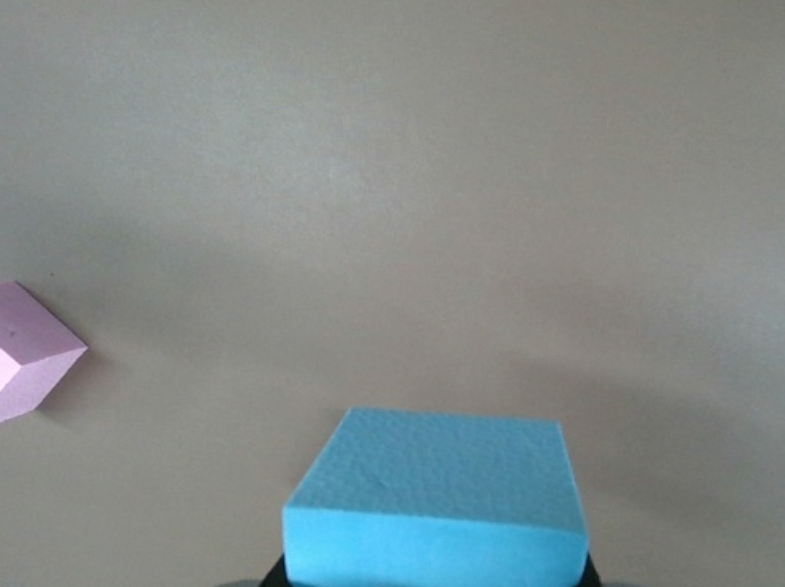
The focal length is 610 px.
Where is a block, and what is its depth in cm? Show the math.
Location: (436, 545)
Opposite edges: (286, 560), (585, 560)
Size in pixels = 585 - 286 = 299 px
Actual size ≈ 5.8 cm
Depth = focal length * actual size / size in pixels = 610 * 5.8 / 299 = 11.8 cm
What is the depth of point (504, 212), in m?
0.380
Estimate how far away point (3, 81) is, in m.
0.372
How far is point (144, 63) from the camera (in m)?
0.369
